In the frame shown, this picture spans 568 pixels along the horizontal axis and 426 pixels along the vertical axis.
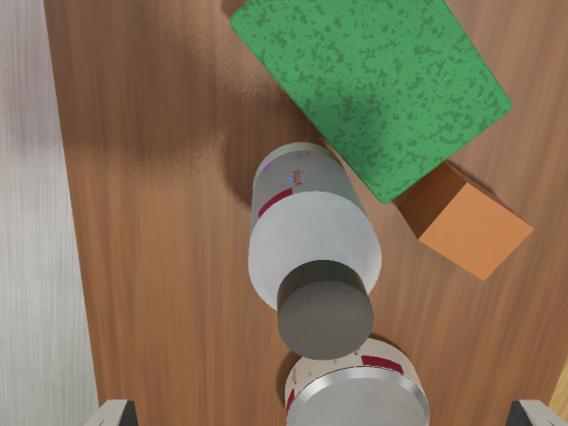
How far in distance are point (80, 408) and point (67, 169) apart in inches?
6.59

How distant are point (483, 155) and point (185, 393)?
0.758 ft

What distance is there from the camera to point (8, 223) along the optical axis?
0.261 m

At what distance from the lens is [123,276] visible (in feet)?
0.908

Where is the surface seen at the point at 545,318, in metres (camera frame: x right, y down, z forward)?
(0.159, 0.064, 0.298)

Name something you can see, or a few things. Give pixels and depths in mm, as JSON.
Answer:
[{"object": "block", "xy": [463, 220], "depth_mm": 227}, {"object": "bottle", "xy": [313, 252], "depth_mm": 160}, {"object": "sponge", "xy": [375, 71], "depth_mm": 207}, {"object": "can", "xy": [356, 408], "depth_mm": 276}]

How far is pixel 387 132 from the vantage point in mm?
218

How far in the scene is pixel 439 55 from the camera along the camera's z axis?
0.674 ft

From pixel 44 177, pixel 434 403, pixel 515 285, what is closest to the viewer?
pixel 44 177

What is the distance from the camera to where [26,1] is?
8.61 inches

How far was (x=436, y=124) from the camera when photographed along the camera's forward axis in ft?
0.712

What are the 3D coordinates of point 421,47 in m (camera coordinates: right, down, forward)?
(0.057, -0.068, 0.204)

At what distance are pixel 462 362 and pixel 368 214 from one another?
12.3cm

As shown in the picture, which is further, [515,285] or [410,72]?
[515,285]

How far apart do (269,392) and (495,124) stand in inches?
8.28

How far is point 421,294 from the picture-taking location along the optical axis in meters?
0.288

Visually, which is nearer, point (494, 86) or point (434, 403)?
point (494, 86)

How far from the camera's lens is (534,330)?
302 mm
